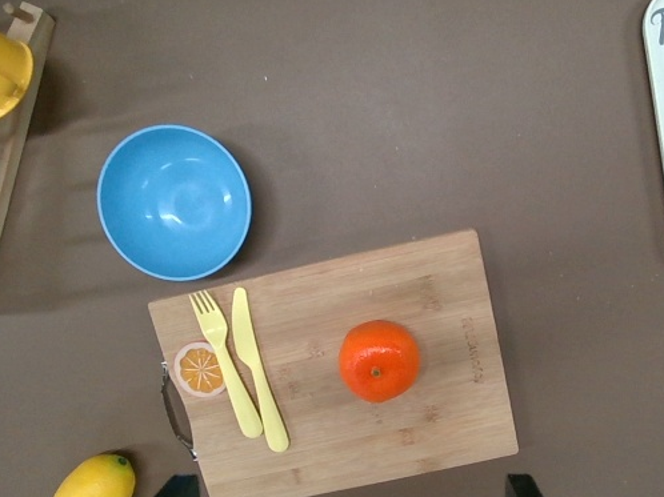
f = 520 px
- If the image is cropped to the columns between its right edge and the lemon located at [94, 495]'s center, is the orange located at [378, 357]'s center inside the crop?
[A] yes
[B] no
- A
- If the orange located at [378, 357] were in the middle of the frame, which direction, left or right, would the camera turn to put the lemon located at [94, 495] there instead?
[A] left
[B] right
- A
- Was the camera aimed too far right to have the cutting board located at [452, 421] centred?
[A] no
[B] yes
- A
